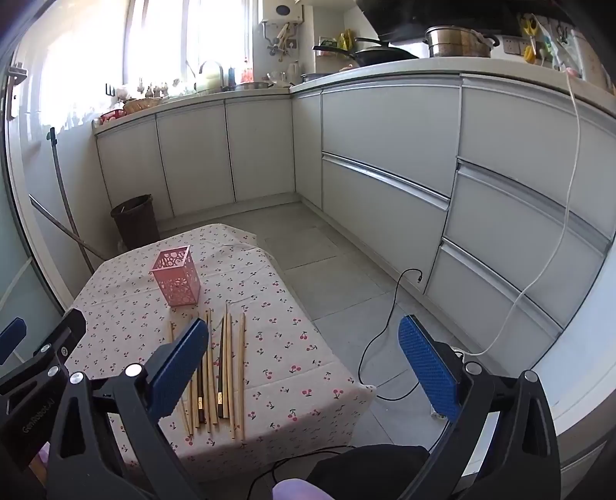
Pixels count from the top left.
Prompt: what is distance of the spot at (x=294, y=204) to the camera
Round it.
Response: 1.57 metres

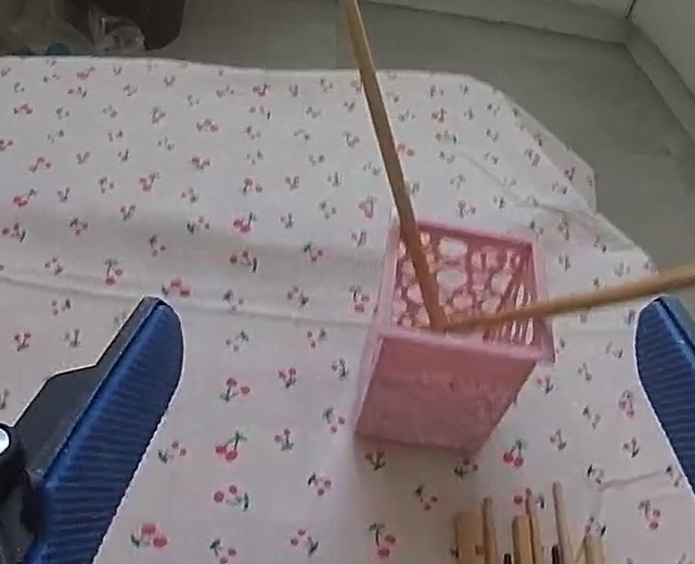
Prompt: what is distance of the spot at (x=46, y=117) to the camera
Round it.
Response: 0.47 metres

